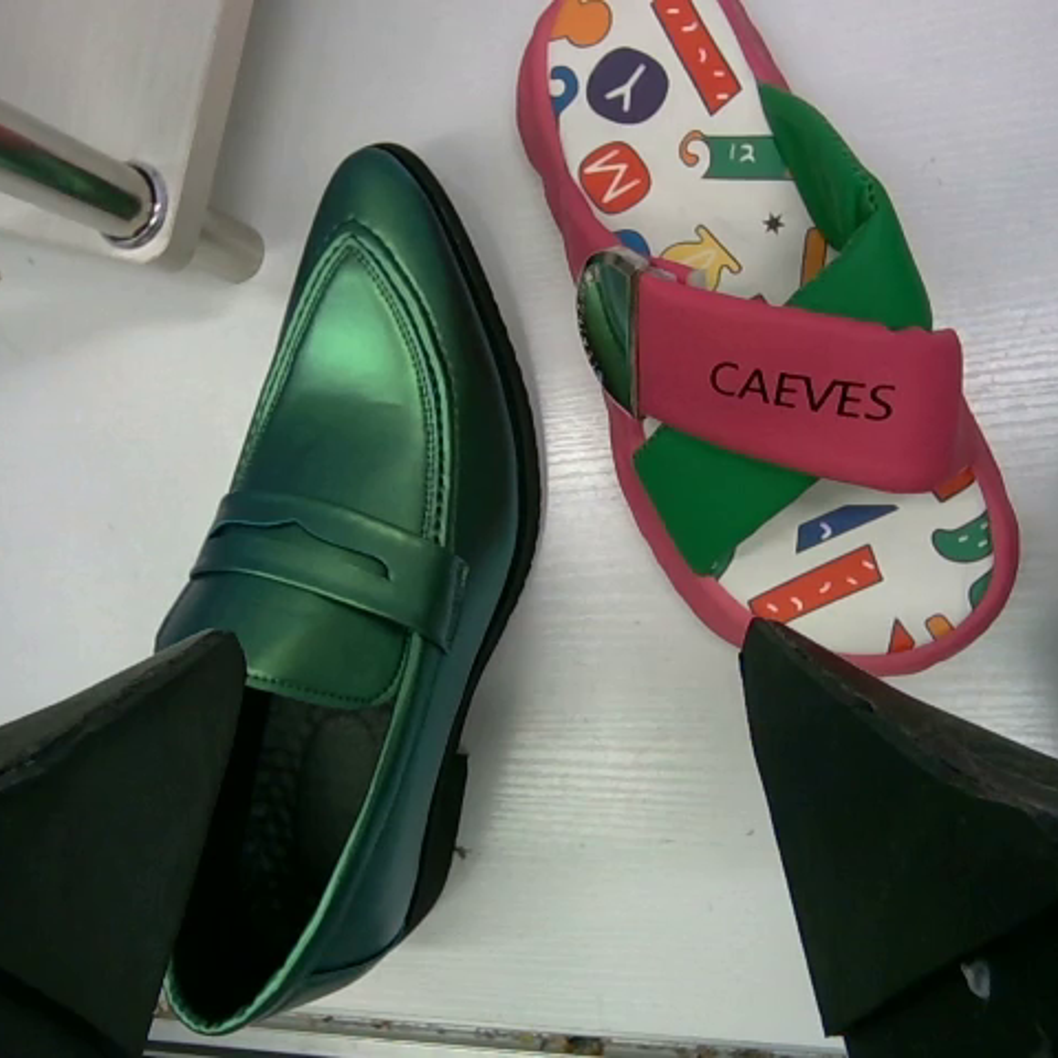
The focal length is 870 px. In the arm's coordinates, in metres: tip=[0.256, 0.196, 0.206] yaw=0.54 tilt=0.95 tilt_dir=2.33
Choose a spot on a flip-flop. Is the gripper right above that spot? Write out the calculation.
Flip-flop: at (812, 479)
Where the gripper would land: (655, 605)
Gap right in the image ≈ 0.055 m
Gap up in the image ≈ 0.038 m
Image right, in the arm's axes = (cos(yaw), sin(yaw)) = (cos(0.54), sin(0.54)) = (0.858, 0.514)
Image up, in the arm's axes = (-sin(yaw), cos(yaw)) = (-0.514, 0.858)
Move = gap right × image right + gap up × image up = 0.055 × (0.858, 0.514) + 0.038 × (-0.514, 0.858) = (0.028, 0.061) m
New position = tip + move = (0.256, 0.196) + (0.028, 0.061) = (0.284, 0.257) m
Distance to move = √(0.028² + 0.061²) = 0.067 m
Lined up (within 0.02 m)? 0.067 ≥ 0.02, so no
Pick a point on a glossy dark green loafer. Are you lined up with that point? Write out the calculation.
Glossy dark green loafer: at (366, 556)
Where the gripper would land: (655, 605)
Gap right in the image ≈ -0.080 m
Gap up in the image ≈ 0.018 m
Image right, in the arm's axes = (cos(yaw), sin(yaw)) = (cos(0.54), sin(0.54)) = (0.858, 0.514)
Image up, in the arm's axes = (-sin(yaw), cos(yaw)) = (-0.514, 0.858)
Move = gap right × image right + gap up × image up = -0.080 × (0.858, 0.514) + 0.018 × (-0.514, 0.858) = (-0.078, -0.026) m
New position = tip + move = (0.256, 0.196) + (-0.078, -0.026) = (0.178, 0.170) m
Distance to move = √((-0.078)² + (-0.026)²) = 0.082 m
Lined up (within 0.02 m)? 0.082 ≥ 0.02, so no
